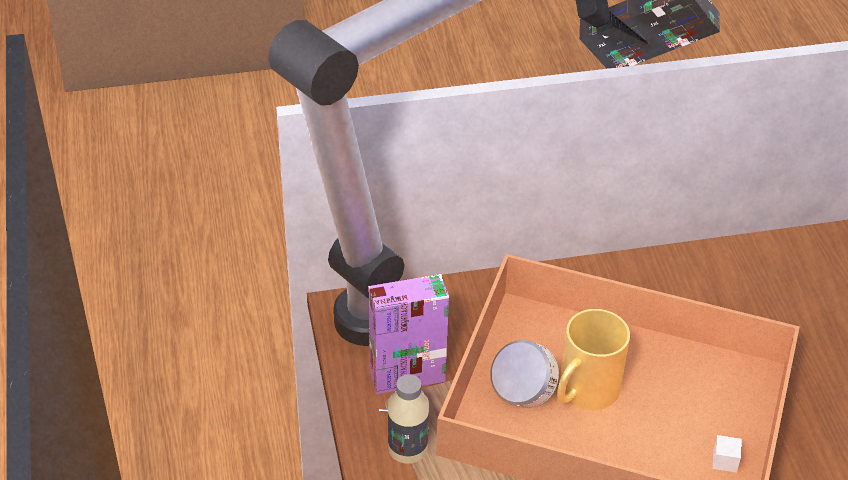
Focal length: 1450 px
| camera-to-block at pixel [727, 453] distance | 1.80 m |
| the point at [281, 246] vs the bottle at pixel [408, 421] nearer camera | The bottle at pixel [408, 421] |
| the point at [284, 293] or the mug at pixel [589, 370] farther away | The point at [284, 293] |
| depth diff the point at [599, 249] - the point at [607, 294] | 0.35 m |
| lens-to-box at pixel [653, 27] distance | 2.05 m |
| the point at [348, 247] depth | 1.84 m |
